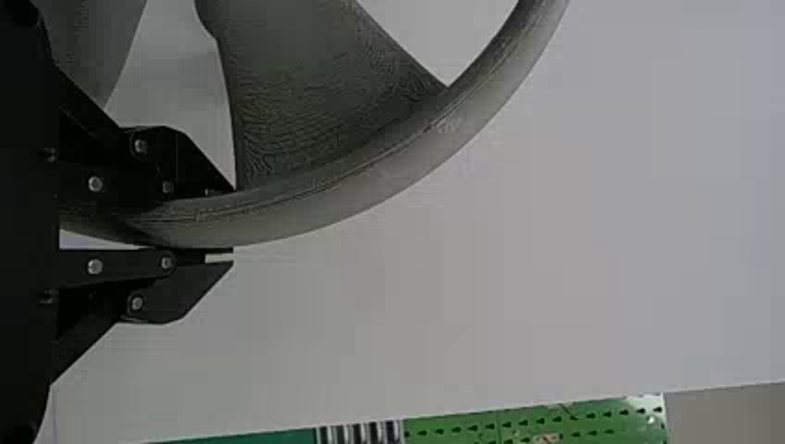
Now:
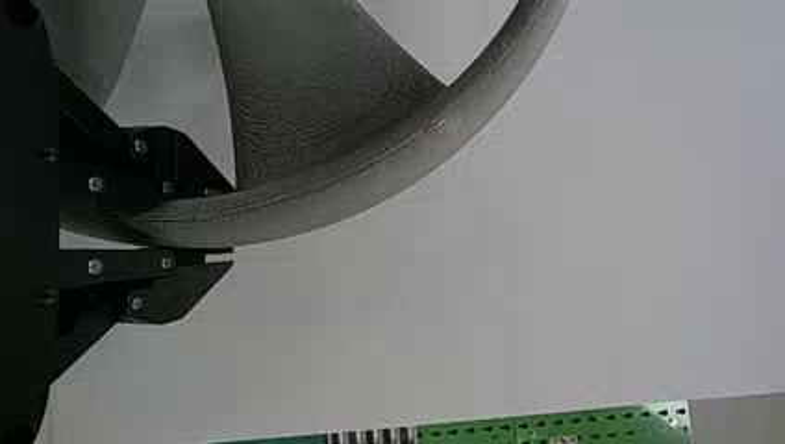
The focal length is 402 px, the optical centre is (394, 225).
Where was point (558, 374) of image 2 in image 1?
[509, 374]
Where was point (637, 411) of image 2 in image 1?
[616, 410]
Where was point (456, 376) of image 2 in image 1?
[419, 376]
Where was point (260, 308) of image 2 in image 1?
[244, 315]
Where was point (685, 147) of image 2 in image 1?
[623, 171]
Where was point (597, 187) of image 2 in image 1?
[544, 207]
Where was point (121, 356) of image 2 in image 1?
[118, 358]
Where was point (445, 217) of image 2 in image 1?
[409, 234]
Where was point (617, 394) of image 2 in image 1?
[562, 392]
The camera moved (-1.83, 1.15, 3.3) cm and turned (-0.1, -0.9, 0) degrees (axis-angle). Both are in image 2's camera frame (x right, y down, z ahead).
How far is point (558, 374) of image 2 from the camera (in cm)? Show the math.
Match in image 1: (509, 374)
Lens distortion: small
Without the rotation = (509, 374) rotated by (0.1, 0.9, 0) degrees = (516, 374)
Shift in x = 516 - 558 = -42 px
Pixels from centre = 516 - 394 = 122 px
Depth = (focal length * move right - pixels from centre * move ahead) / shift = (402 * (-1.83) - 122 * 3.3) / (-42) = (-735.66 - 402.6) / (-42) = -1138.26 / (-42) = 27.1 cm
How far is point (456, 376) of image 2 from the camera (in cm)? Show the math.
Match in image 1: (419, 376)
Lens distortion: small
Without the rotation = (419, 376) rotated by (0.1, 0.9, 0) degrees = (425, 375)
Shift in x = 425 - 456 = -31 px
Pixels from centre = 425 - 394 = 31 px
Depth = (focal length * move right - pixels from centre * move ahead) / shift = (402 * (-1.83) - 31 * 3.3) / (-31) = (-735.66 - 102.3) / (-31) = -837.96 / (-31) = 27.0 cm
